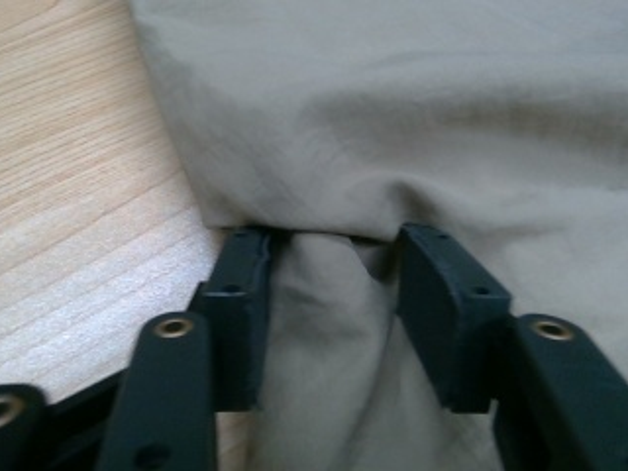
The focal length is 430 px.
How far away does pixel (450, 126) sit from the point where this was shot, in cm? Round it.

12 centimeters.

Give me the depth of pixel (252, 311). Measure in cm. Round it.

7 centimeters.

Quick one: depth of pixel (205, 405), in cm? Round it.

5 centimeters.

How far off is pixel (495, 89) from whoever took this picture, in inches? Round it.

5 inches.

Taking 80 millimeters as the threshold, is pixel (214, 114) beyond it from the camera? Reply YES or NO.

YES.

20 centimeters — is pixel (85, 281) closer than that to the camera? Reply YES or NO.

YES.

